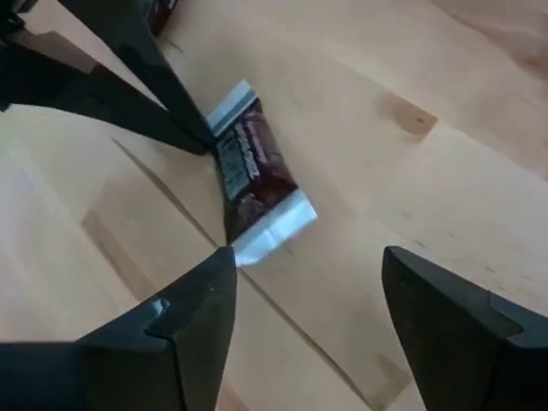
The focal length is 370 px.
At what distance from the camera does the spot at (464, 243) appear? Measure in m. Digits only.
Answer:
0.113
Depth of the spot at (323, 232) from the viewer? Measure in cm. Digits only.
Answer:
13.3
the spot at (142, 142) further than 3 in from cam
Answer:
Yep.
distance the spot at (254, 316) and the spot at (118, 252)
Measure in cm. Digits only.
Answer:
7.7
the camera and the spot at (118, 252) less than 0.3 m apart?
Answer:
Yep.
